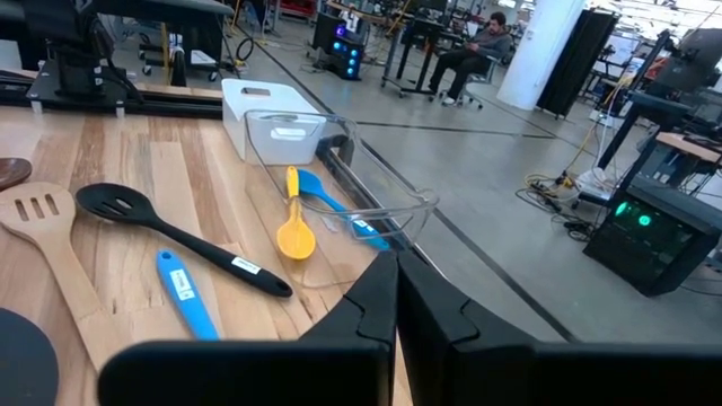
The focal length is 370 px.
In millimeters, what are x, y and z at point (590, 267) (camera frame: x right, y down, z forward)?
(1507, 419, 2398)

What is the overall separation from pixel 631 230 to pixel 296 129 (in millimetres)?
2587

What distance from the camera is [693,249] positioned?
7.014 feet

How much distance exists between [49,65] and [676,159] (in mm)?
3412

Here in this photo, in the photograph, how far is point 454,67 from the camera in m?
4.813

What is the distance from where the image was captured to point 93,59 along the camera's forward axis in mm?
580

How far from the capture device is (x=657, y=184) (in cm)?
255.5

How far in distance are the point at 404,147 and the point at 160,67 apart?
243.8 cm

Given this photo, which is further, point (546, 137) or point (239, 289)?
point (546, 137)

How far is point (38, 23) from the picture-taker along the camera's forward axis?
51.4cm

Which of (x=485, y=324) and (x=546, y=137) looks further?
(x=546, y=137)

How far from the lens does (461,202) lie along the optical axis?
9.085 feet

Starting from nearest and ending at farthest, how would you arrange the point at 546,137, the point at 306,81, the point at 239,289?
the point at 239,289 < the point at 306,81 < the point at 546,137

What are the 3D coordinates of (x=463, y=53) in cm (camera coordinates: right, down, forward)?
(131.2, -194.0, 471.5)

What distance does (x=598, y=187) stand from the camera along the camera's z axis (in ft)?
10.923

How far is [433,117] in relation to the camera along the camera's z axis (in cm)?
446.5

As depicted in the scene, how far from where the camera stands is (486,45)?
4.780 meters

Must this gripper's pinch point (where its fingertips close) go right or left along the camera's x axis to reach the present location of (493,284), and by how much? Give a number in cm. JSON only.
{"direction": "right", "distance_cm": 70.9}

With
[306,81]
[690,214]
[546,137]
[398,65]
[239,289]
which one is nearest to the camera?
[239,289]

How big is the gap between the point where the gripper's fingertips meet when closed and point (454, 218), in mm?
2496

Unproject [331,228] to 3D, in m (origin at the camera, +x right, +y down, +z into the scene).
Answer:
(-0.041, 0.033, 0.497)

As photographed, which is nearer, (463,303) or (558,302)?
(463,303)

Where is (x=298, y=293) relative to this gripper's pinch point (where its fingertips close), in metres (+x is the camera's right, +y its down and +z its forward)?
(-0.076, 0.075, 0.273)

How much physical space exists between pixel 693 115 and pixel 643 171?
20.45 inches

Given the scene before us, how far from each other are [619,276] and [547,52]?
4.066m

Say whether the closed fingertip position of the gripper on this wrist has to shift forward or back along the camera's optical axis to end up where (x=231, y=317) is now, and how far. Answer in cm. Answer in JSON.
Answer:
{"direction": "forward", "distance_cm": 22.8}

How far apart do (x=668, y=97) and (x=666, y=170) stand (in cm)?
59.6
